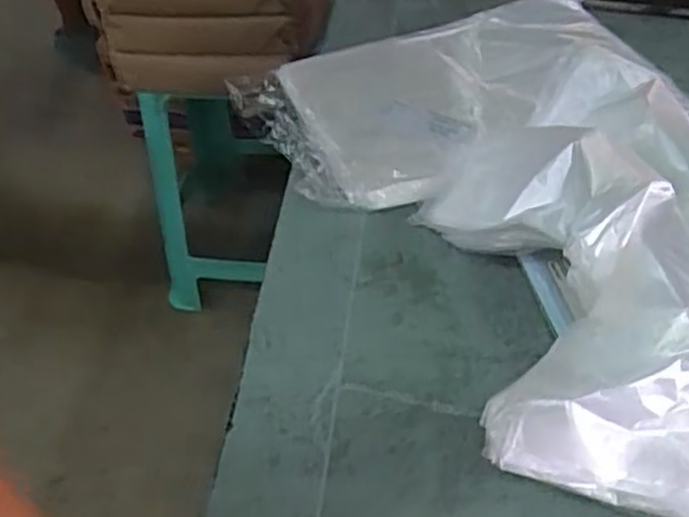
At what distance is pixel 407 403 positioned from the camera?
1.561 ft

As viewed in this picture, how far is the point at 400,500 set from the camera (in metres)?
0.435

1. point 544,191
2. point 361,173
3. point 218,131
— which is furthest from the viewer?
point 218,131

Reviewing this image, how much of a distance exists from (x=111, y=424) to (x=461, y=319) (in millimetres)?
1156

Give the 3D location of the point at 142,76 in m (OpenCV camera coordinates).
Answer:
(-0.315, -0.291, 1.195)

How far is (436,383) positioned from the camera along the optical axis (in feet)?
1.577

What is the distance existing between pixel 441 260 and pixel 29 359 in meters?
1.401

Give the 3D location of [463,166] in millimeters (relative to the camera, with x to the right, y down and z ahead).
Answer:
(96, -74, 578)

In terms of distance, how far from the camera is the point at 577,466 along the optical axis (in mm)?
344

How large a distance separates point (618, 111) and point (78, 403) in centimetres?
135.2

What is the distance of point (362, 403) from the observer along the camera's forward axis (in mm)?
478

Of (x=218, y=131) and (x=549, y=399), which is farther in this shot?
(x=218, y=131)

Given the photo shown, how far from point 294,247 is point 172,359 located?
1.042m

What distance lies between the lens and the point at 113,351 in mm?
1644

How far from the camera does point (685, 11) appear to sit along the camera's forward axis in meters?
0.788

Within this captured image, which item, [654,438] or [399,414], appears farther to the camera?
[399,414]

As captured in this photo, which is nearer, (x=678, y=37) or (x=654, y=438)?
(x=654, y=438)

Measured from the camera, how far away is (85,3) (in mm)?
2122

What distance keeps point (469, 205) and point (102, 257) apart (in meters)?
1.644

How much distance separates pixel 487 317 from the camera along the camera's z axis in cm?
51.5

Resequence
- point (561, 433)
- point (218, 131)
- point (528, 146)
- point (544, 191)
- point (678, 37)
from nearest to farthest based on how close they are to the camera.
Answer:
point (561, 433) → point (544, 191) → point (528, 146) → point (678, 37) → point (218, 131)

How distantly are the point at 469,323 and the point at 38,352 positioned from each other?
1431 mm

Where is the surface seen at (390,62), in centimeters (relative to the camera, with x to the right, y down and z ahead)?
(4.7, -19.0, 70.6)
